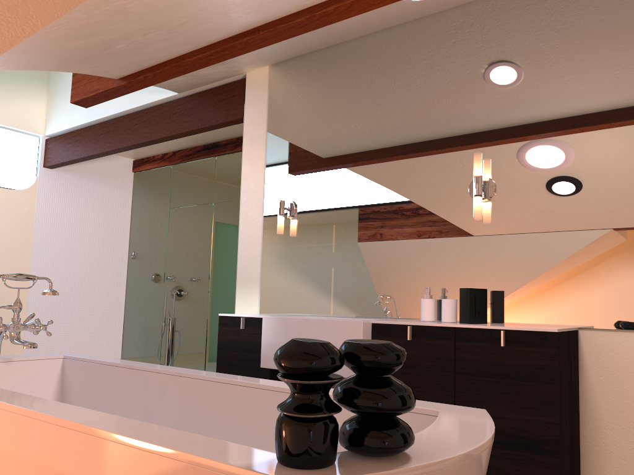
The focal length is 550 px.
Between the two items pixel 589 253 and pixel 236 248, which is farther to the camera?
pixel 236 248

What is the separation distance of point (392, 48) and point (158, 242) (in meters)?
3.61

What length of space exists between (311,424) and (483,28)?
2581mm

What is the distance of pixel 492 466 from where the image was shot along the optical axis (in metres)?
2.22

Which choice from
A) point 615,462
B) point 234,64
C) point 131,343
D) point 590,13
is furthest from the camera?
point 131,343

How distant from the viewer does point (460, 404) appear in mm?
2309

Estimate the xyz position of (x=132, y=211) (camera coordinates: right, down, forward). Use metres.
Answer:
(-2.08, -0.55, 6.21)

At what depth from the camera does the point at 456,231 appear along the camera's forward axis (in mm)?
2765

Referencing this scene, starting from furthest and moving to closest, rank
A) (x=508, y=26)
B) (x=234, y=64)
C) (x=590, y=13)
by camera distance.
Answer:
(x=234, y=64) → (x=508, y=26) → (x=590, y=13)

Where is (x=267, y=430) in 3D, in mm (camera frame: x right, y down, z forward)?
(-158, 550, 1766)

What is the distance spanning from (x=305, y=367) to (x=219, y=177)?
186 inches

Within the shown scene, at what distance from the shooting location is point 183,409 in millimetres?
2014

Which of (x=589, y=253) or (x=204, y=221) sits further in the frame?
(x=204, y=221)

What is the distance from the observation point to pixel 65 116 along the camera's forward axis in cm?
528

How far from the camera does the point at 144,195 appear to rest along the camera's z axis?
6111 millimetres

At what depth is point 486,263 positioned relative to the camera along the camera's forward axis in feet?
8.72

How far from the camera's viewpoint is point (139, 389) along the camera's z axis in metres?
2.18

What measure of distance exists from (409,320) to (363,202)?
0.75 metres

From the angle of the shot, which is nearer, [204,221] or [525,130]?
[525,130]

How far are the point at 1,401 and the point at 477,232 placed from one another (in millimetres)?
2116

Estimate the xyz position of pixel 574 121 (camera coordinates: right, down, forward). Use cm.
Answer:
(117, -63, 250)

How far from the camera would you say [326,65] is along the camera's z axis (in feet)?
11.2

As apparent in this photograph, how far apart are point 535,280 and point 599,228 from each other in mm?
348
